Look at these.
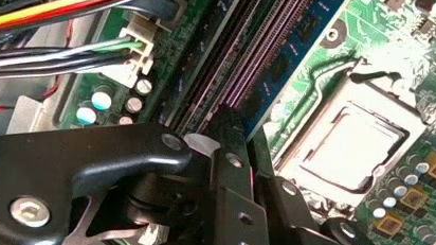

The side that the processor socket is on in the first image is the right.
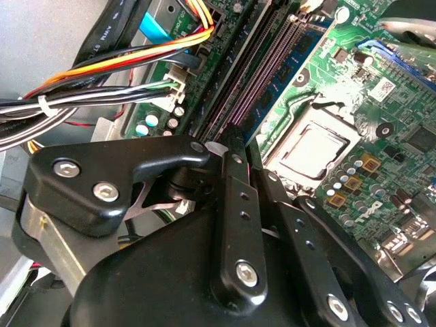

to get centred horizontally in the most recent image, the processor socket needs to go left.
